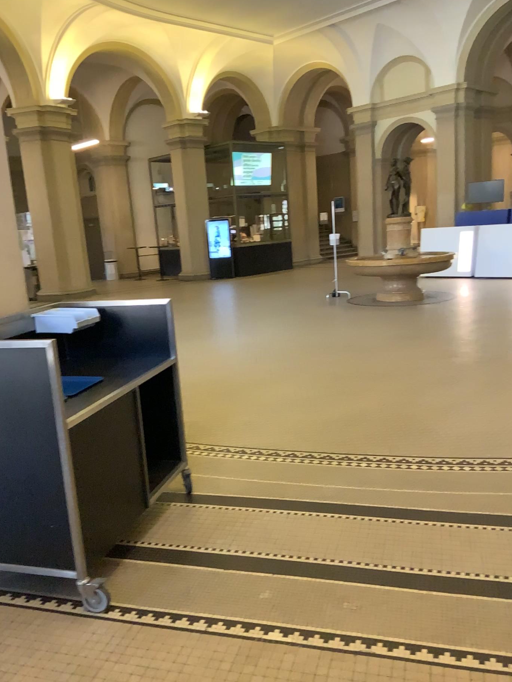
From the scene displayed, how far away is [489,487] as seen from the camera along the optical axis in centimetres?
340

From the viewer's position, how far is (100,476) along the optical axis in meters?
2.71

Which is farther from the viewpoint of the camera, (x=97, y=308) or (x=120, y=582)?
(x=97, y=308)

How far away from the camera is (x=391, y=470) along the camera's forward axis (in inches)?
148

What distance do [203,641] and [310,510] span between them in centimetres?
114

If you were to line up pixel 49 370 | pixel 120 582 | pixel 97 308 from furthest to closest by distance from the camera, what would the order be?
pixel 97 308 → pixel 120 582 → pixel 49 370

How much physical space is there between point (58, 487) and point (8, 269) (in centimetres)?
147

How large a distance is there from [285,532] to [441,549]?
2.53 feet

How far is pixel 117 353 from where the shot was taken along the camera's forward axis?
3.55 metres

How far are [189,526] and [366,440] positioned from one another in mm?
1597

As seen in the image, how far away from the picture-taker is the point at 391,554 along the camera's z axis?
280 cm

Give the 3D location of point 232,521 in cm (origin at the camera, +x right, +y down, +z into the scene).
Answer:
(-13, 98, 323)

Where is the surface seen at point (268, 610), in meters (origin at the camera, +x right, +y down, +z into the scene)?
(0.05, 1.11, 2.45)

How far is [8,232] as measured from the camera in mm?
3359

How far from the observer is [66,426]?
2431mm

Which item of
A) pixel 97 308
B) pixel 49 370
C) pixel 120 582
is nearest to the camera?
pixel 49 370

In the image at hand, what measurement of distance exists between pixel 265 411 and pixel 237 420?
0.27 meters

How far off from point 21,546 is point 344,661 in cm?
145

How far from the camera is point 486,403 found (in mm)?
4785

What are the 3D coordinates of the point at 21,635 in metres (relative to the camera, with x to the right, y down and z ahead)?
(-0.95, 1.20, 2.42)

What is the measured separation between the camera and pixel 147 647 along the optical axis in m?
2.31
